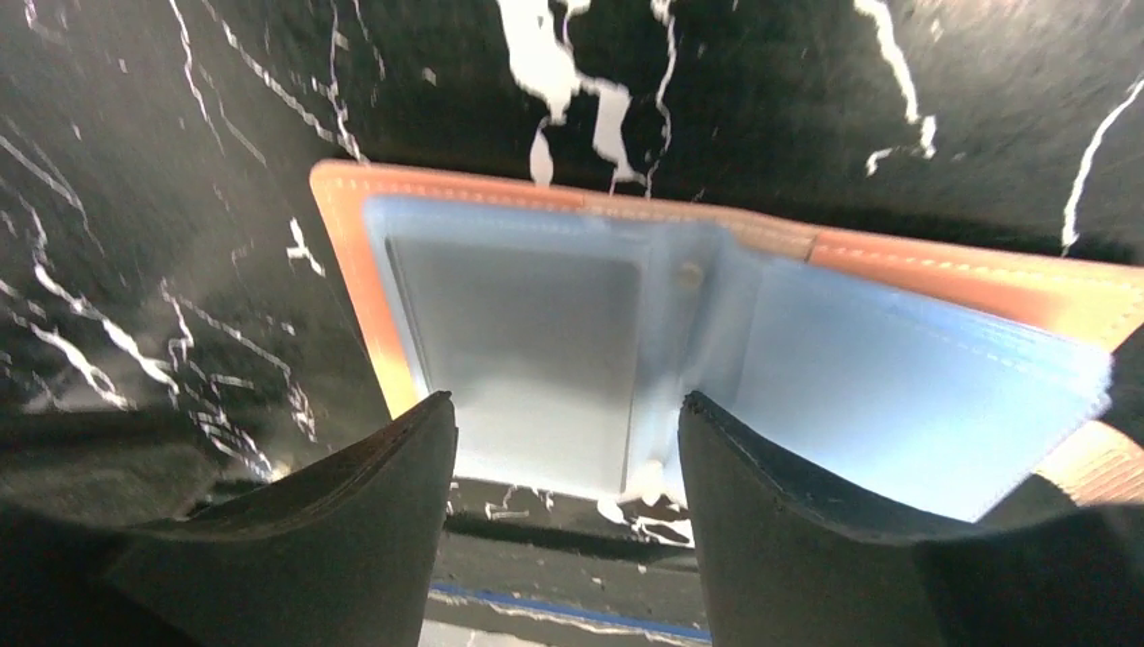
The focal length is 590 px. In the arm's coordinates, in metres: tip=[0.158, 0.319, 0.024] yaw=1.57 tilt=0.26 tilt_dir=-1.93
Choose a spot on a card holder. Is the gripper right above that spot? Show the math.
Card holder: at (574, 316)
Spot straight below the gripper: (571, 384)
Offset right in the image: about 0.000 m
Offset up in the image: about 0.025 m
Image right, in the arm's axes = (cos(yaw), sin(yaw)) = (cos(1.57), sin(1.57)) = (0.001, 1.000)
Image up, in the arm's axes = (-sin(yaw), cos(yaw)) = (-1.000, 0.001)
Move = offset right * image right + offset up * image up = 0.000 * (0.001, 1.000) + 0.025 * (-1.000, 0.001) = (-0.025, 0.000) m
Target = tip + move = (0.158, 0.319) + (-0.025, 0.000) = (0.133, 0.319) m
Distance to move = sqrt((-0.025)^2 + 0.000^2) = 0.025 m
Lined up (within 0.02 m)? 0.025 >= 0.02, so no
